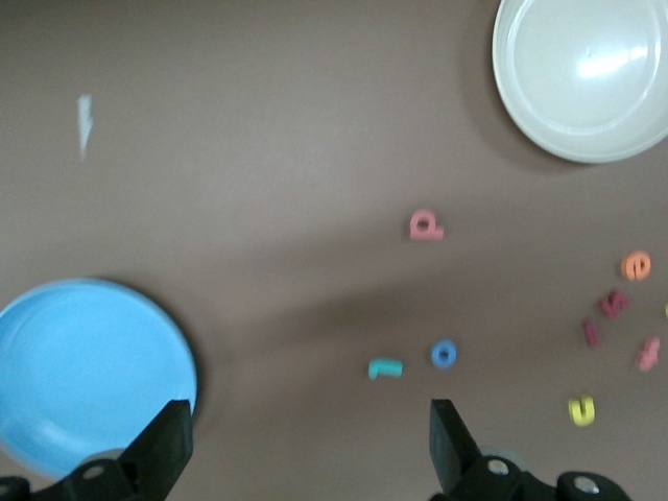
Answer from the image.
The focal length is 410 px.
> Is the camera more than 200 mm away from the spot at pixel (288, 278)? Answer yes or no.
yes
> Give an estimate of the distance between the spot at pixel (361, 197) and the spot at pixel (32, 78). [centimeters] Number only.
31.2
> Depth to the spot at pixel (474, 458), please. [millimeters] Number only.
112
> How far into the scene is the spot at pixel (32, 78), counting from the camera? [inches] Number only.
14.1
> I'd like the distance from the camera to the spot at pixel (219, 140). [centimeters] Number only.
37.2
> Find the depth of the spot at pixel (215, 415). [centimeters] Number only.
41.1
